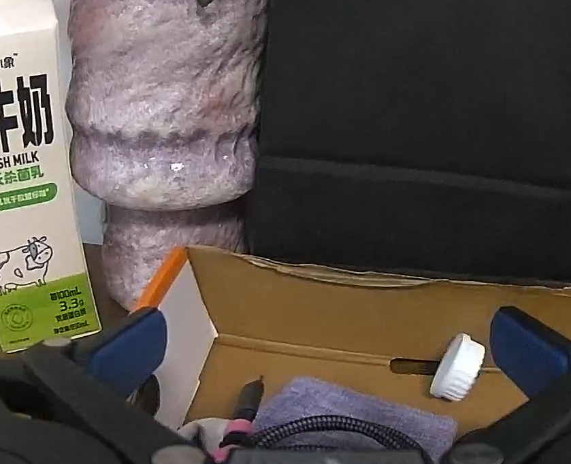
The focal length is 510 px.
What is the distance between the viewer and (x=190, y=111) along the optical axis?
0.845 feet

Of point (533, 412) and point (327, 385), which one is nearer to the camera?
point (533, 412)

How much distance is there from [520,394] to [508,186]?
134mm

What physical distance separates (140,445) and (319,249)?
234mm

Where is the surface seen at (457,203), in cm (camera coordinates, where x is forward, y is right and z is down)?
(27.5, 9.7, -1.5)

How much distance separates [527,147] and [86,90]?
0.808ft

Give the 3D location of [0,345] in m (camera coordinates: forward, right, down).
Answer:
(0.298, -0.192, 0.080)

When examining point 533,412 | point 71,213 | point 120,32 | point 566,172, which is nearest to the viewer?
point 533,412

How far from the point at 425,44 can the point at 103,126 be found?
176 mm

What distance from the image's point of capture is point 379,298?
290 mm

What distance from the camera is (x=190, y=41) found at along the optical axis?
242 mm

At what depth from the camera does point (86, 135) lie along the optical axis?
0.882 ft

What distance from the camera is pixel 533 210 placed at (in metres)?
0.269

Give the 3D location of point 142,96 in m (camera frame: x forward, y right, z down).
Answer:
(0.250, -0.075, -0.069)

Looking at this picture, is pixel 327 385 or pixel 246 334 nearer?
pixel 327 385

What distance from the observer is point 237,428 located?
0.204 meters

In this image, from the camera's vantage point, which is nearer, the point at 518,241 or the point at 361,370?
the point at 518,241

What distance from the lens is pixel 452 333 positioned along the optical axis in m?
0.294

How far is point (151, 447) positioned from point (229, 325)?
0.834ft

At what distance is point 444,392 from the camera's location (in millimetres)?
279

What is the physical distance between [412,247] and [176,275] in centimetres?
13.5

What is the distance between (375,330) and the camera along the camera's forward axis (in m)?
0.303

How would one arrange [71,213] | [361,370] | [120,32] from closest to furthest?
1. [120,32]
2. [71,213]
3. [361,370]
